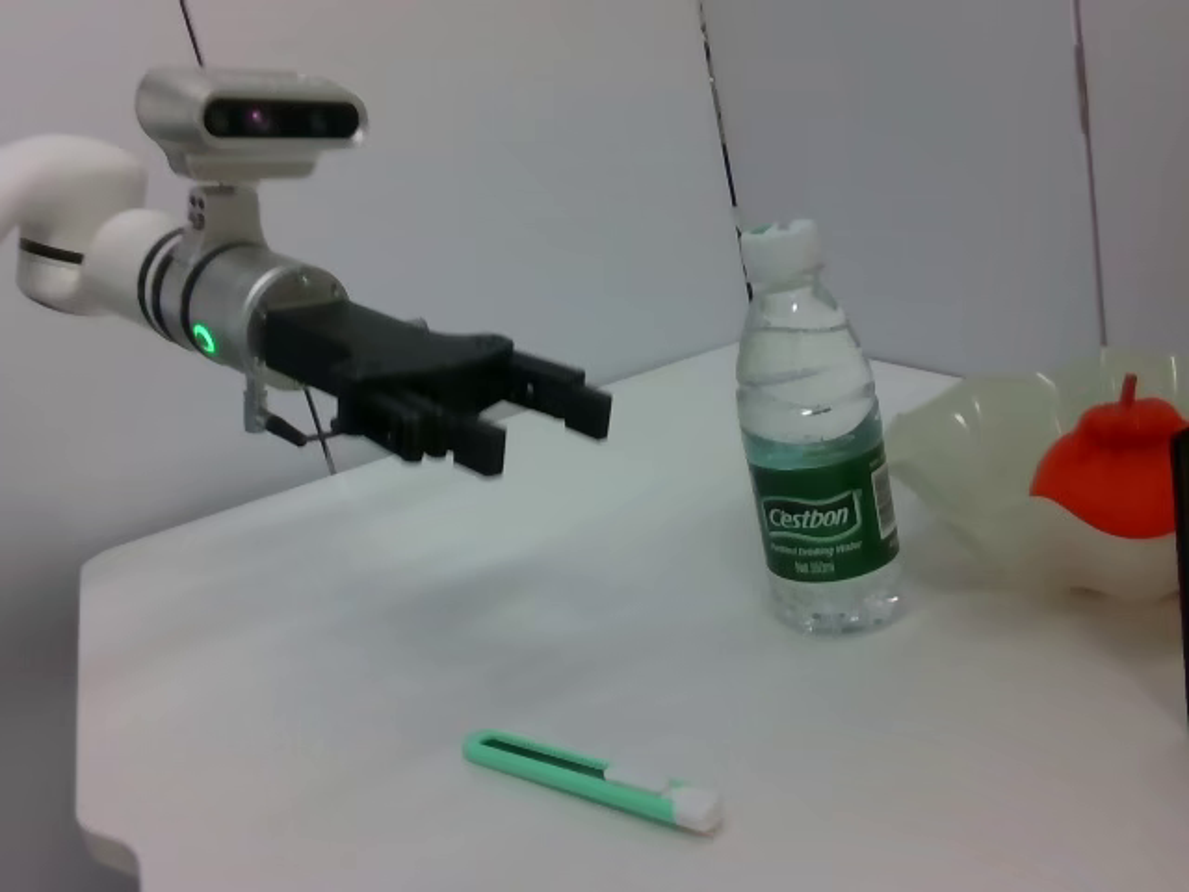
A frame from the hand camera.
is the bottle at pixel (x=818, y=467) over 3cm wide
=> Yes.
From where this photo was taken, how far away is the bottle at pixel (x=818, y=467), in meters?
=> Close to 0.469m.
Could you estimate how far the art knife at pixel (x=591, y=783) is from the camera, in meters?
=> Looks like 0.416m.
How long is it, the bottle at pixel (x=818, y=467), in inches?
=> Looks like 7.0in.
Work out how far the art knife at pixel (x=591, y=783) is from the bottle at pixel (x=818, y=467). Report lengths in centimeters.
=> Approximately 15.8cm.
